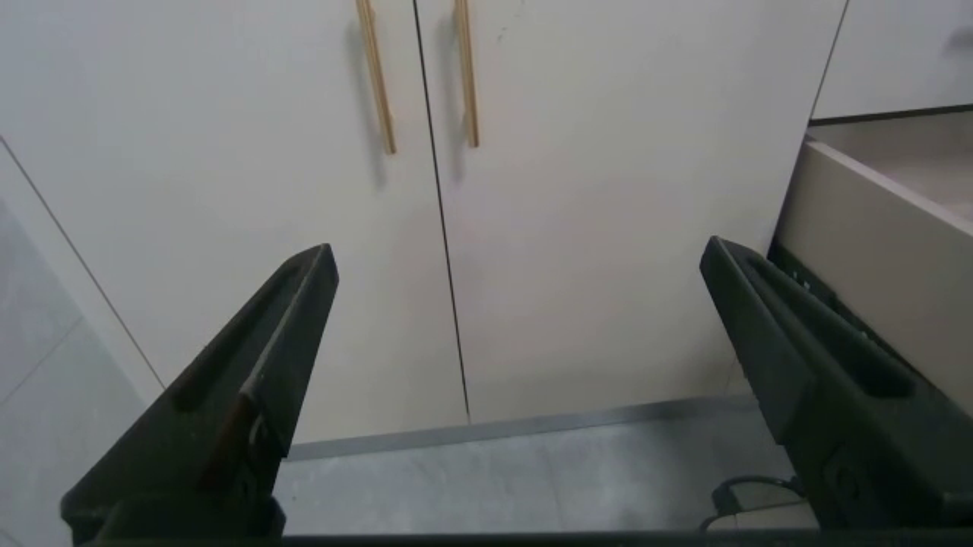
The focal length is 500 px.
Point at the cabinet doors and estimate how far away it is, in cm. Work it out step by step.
Position in the image: (608, 196)
Opposite edges: (444, 211), (777, 211)
Apparent size = 777 − 444 = 333 px
Actual size ≈ 41.0 cm
Depth = focal length × actual size ÷ apparent size = 500 × 41.0 ÷ 333 = 61.6 cm
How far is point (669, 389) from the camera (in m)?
0.789
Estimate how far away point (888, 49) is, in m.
0.512
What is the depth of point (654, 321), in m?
0.701
